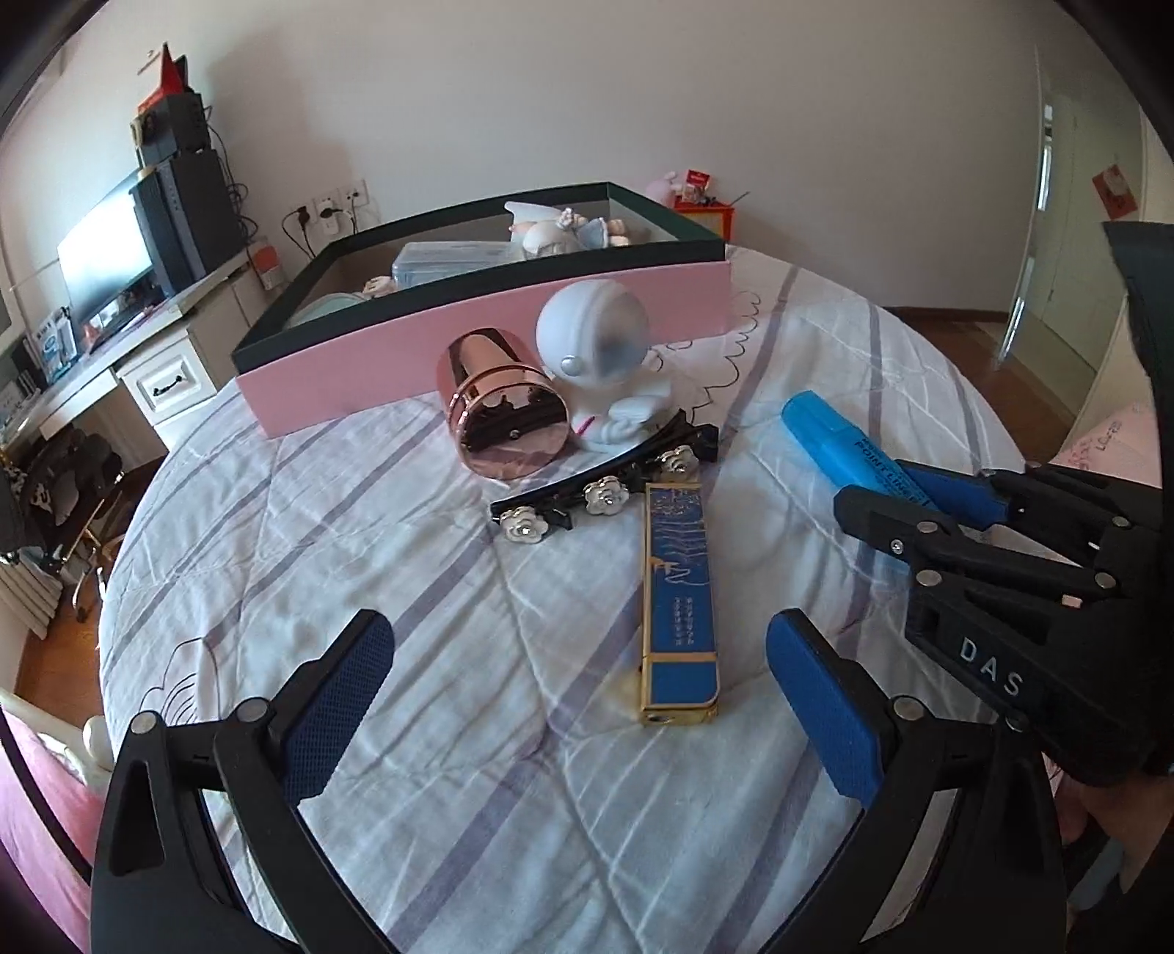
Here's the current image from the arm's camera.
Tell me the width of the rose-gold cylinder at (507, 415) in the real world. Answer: Around 4.1 centimetres.
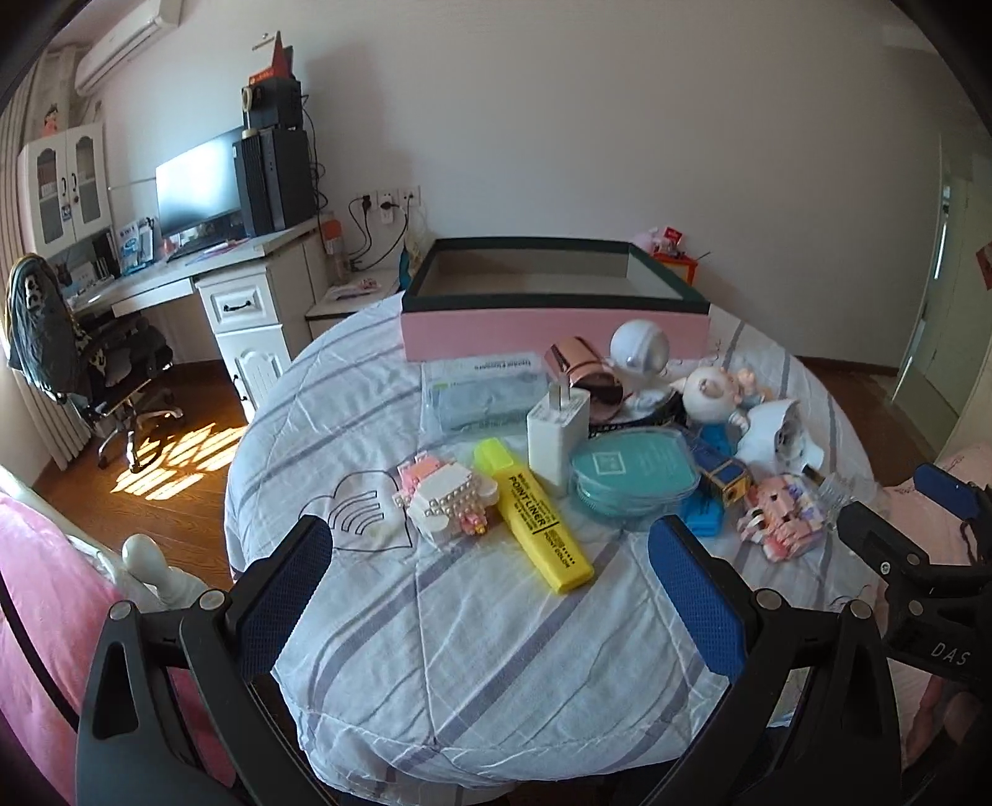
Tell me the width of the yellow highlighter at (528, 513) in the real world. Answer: Around 2.4 centimetres.
